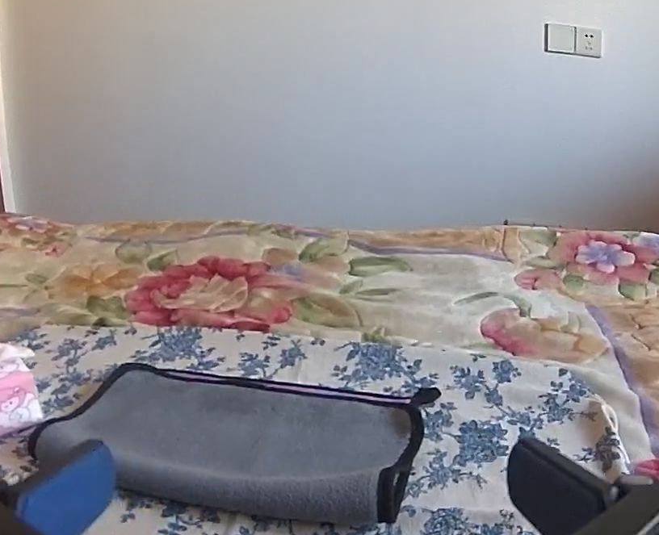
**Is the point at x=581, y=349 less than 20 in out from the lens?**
no

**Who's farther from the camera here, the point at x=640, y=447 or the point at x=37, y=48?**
Between the point at x=640, y=447 and the point at x=37, y=48, the one lying at greater depth is the point at x=37, y=48.

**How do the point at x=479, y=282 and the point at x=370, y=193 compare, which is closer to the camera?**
Of the point at x=479, y=282 and the point at x=370, y=193, the lower depth value goes to the point at x=479, y=282.

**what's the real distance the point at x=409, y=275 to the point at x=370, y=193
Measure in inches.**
The actual distance between the point at x=409, y=275 and the point at x=370, y=193 is close to 36.1 in.

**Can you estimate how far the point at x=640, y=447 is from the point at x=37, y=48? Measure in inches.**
Measured point to point, the point at x=37, y=48 and the point at x=640, y=447 are 81.9 in apart.

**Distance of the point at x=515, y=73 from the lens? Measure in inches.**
The z-distance from the camera to the point at x=515, y=73 is 63.0 in.

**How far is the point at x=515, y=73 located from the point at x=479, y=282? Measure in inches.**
The distance of the point at x=515, y=73 from the point at x=479, y=282 is about 38.6 in.

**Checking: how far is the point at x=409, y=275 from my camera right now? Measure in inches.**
In camera coordinates, the point at x=409, y=275 has a depth of 35.7 in.

